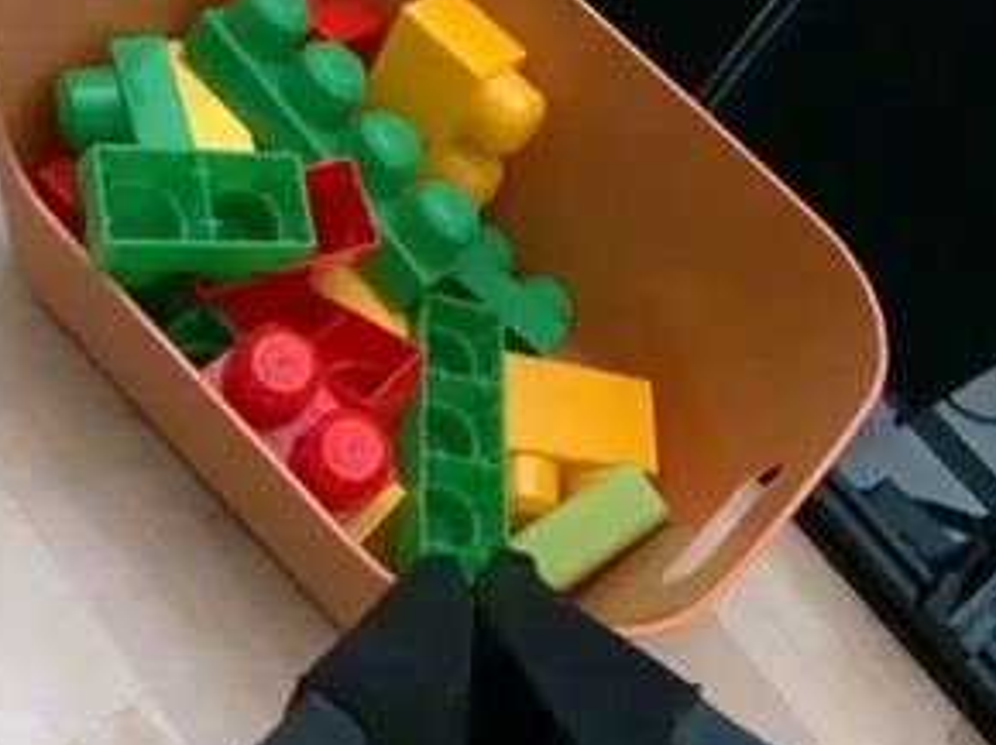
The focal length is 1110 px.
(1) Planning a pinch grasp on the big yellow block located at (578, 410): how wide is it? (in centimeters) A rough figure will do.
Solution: 4 cm
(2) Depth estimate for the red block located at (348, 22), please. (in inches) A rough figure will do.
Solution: 16 in
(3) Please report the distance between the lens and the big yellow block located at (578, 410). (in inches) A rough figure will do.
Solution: 16 in
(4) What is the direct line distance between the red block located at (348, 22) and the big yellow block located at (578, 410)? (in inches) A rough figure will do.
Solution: 7 in
